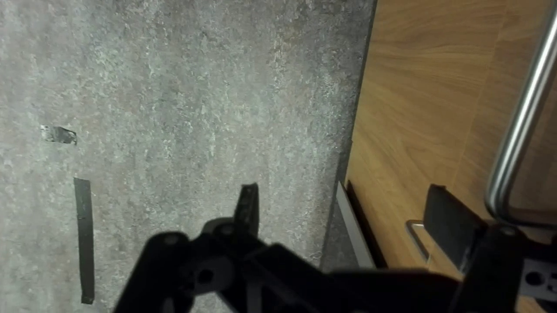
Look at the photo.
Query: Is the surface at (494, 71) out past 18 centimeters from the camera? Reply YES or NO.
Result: YES
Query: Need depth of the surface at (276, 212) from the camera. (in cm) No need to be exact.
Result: 100 centimeters
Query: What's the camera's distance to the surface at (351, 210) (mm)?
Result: 641 millimeters
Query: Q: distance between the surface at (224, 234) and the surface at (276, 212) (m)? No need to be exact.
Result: 0.90 meters
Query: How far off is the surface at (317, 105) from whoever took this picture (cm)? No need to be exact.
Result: 88 centimeters
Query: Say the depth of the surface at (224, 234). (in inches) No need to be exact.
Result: 4 inches
